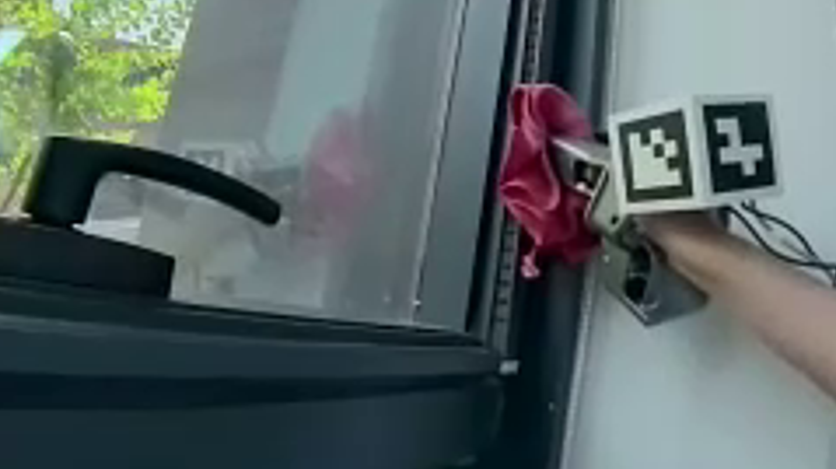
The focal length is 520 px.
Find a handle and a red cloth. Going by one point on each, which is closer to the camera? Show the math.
Handle: pixel (71, 162), depth ≈ 18.7 cm
Red cloth: pixel (529, 194), depth ≈ 42.6 cm
Depths: 18.7 < 42.6
Answer: handle
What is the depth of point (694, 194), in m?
0.284
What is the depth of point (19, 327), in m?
0.141
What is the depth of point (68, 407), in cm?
16.0
